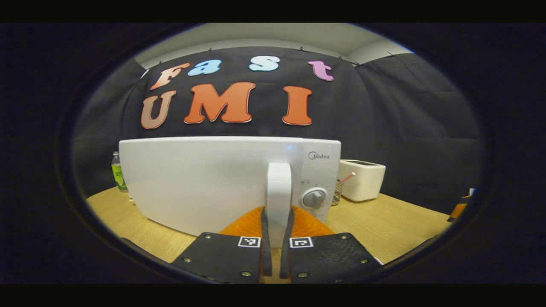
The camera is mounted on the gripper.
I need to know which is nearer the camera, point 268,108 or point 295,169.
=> point 295,169
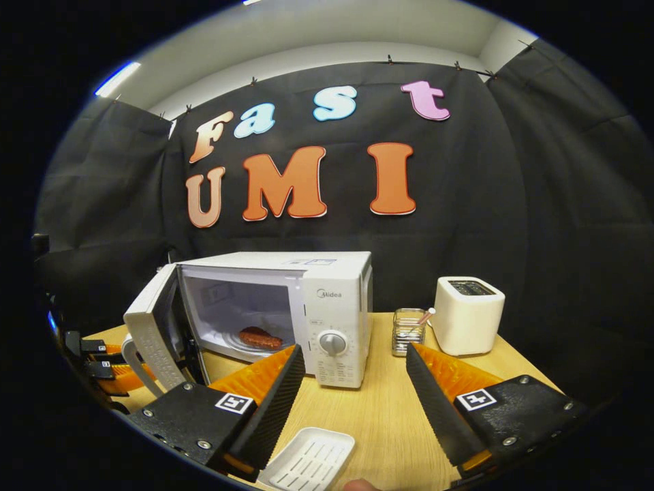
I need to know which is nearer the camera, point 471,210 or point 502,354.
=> point 502,354
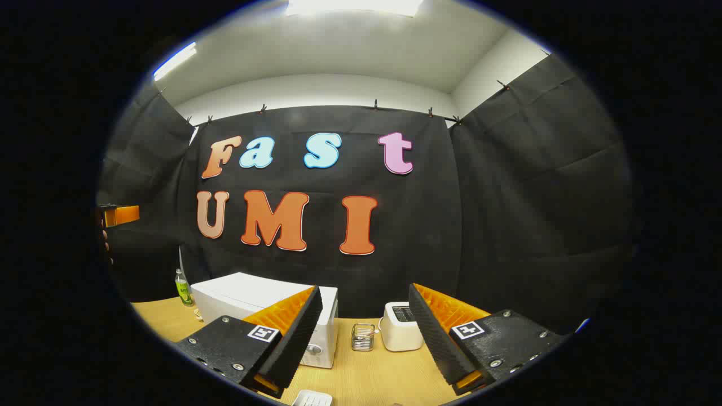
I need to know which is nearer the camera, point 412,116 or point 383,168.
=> point 383,168
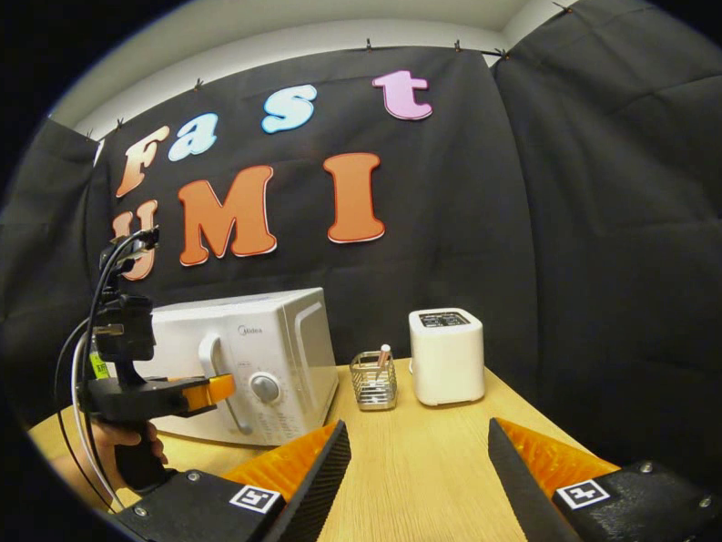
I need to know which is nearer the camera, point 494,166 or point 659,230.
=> point 659,230
